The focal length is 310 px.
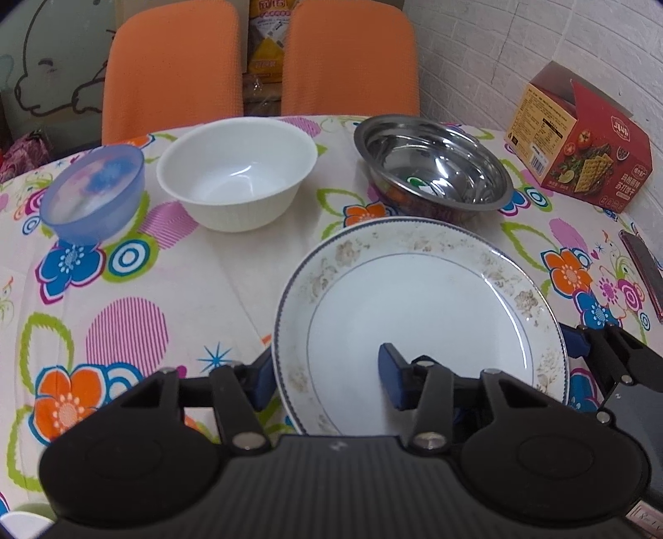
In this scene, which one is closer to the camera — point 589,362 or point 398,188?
point 589,362

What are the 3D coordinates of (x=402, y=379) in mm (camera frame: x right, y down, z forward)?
(23, 40, 113)

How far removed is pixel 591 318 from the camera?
0.710 ft

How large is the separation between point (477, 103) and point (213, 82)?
67.1 centimetres

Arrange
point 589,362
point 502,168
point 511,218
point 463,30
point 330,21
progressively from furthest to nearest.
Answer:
point 463,30, point 330,21, point 511,218, point 502,168, point 589,362

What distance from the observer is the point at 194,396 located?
0.289 feet

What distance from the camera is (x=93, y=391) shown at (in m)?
0.128

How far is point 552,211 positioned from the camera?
30.6cm

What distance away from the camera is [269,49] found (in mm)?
803

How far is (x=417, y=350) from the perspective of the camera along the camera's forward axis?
16.7 cm

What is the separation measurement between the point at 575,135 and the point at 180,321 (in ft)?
1.437

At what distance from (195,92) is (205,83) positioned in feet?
0.102

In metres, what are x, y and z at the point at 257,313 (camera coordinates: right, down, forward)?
(-0.051, 0.022, 0.179)

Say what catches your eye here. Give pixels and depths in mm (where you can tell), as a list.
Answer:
- dark phone (647, 270)
- steel bowl (431, 170): 270 mm
- white plate (419, 307): 182 mm
- white bowl (236, 174): 237 mm
- red cracker box (580, 158): 288 mm
- small blue plastic bowl (95, 193): 217 mm

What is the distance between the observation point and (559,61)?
1.315ft

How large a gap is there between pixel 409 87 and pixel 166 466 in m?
0.892

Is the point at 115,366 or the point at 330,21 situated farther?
the point at 330,21

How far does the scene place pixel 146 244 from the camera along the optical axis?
19.5 centimetres
